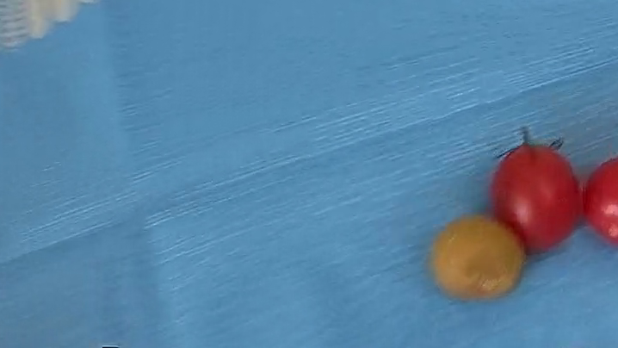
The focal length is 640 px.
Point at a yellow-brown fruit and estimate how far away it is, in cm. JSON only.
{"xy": [478, 258], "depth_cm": 19.1}
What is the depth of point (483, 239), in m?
0.192
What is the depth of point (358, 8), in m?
0.258
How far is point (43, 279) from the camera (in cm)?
21.2
